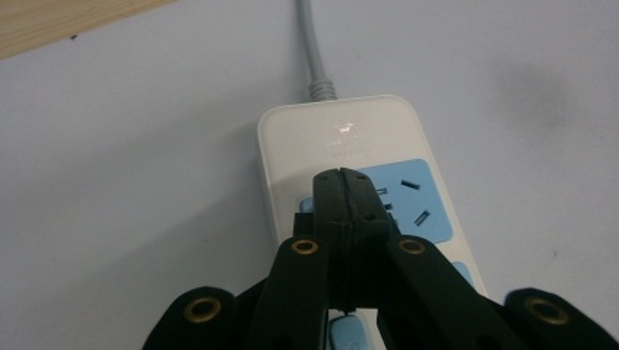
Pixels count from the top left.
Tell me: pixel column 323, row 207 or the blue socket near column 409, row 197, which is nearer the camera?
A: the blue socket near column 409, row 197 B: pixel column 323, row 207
B
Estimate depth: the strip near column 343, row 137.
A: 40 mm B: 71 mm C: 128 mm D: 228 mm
C
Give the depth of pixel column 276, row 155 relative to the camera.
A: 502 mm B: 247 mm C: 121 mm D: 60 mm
C
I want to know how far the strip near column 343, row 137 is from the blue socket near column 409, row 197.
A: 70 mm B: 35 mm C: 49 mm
B
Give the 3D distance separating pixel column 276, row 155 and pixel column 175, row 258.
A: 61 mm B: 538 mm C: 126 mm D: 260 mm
A
